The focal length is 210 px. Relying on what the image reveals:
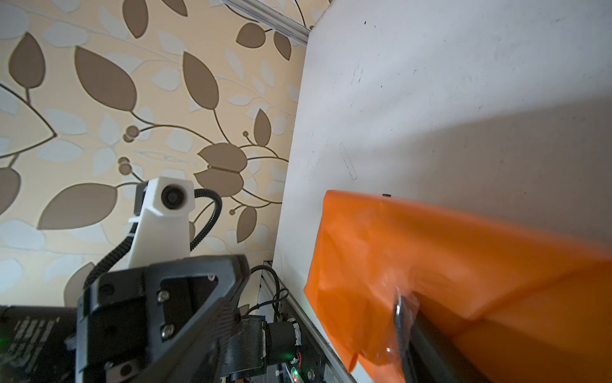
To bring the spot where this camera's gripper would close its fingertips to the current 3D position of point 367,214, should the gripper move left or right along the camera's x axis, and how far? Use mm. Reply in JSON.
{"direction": "right", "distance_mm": 32}

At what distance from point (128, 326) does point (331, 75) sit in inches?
20.14

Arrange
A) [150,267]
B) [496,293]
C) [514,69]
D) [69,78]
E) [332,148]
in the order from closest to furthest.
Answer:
[496,293] < [150,267] < [514,69] < [332,148] < [69,78]

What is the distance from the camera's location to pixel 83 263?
0.519m

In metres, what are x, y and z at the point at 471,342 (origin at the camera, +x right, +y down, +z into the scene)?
(0.053, 0.049, 0.072)

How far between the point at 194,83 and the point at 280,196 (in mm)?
403

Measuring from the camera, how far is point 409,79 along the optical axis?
286mm

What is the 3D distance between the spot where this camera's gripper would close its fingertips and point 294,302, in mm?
427

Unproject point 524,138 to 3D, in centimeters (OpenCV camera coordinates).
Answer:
(16.8, -3.6, 17.0)

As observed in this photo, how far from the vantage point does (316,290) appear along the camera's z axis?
0.456 feet

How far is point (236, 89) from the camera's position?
0.661m

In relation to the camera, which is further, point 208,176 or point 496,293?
point 208,176

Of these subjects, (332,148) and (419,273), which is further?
(332,148)

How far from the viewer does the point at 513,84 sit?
183 millimetres

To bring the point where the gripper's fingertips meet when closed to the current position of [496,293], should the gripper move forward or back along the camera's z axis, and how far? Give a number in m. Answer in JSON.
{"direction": "back", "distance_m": 0.025}

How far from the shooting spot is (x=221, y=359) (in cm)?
9.1

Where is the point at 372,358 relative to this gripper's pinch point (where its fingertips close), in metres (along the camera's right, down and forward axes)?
(0.027, 0.022, 0.002)

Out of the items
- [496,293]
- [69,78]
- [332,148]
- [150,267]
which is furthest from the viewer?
[69,78]

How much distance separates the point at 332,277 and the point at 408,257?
0.054 metres

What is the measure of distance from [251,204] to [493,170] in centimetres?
62.4

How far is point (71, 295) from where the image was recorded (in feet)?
1.679

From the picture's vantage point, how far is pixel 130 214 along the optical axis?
556mm

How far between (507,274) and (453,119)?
0.198m

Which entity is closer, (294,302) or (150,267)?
(150,267)

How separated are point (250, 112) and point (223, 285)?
634mm

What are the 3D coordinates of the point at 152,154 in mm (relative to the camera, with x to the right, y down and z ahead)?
(-431, -81, 572)

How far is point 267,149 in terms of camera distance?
0.712 m
